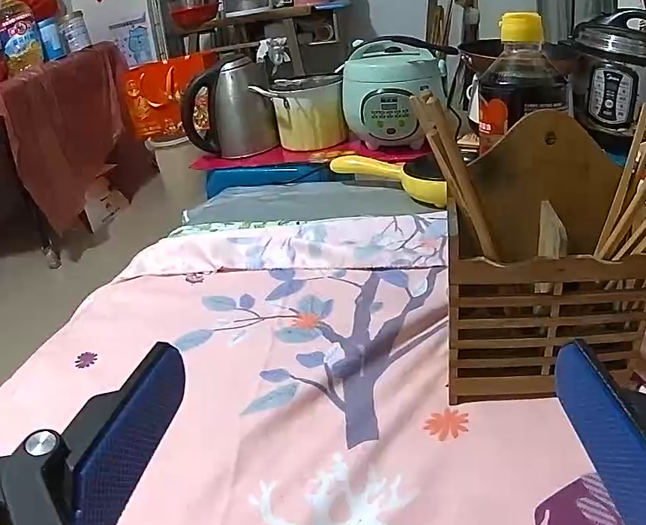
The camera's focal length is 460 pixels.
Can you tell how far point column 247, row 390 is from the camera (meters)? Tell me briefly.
0.356 m or so.
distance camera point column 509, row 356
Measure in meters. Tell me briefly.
0.296 m from the camera.
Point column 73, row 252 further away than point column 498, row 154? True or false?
true
